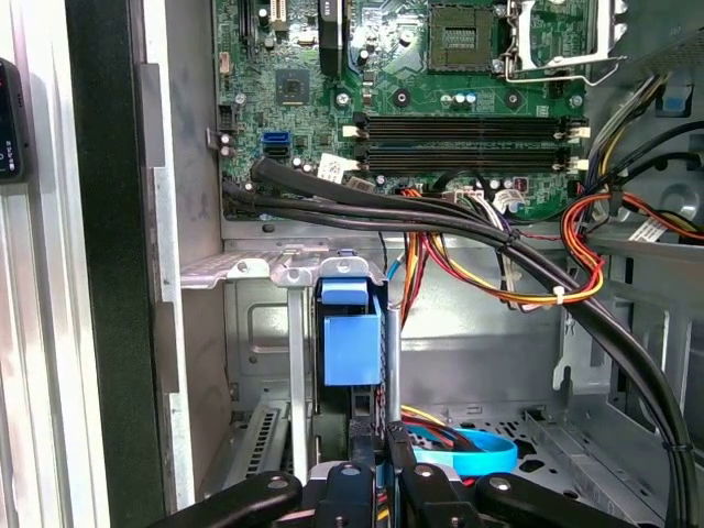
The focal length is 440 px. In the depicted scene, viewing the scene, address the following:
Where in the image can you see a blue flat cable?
(493, 457)

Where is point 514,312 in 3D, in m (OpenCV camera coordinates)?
(0.123, 0.034, 0.330)

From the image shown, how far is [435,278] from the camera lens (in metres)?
0.325

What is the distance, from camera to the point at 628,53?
26.2 cm

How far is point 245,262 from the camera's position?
15.6 cm

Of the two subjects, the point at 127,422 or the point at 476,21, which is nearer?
the point at 127,422

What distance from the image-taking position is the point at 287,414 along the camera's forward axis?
0.303 meters

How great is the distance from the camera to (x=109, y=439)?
145mm

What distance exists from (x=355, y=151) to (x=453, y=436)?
177 millimetres

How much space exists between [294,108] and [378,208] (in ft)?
0.354

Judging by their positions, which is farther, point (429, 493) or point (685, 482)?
point (685, 482)

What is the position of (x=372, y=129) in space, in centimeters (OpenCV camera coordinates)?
(1.3, -9.1, 28.5)

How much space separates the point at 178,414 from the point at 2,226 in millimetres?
256

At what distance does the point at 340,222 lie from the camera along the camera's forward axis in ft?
0.746

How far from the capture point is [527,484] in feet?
0.341

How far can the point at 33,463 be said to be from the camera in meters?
0.328

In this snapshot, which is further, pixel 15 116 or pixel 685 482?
pixel 15 116

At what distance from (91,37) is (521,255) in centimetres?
21.5
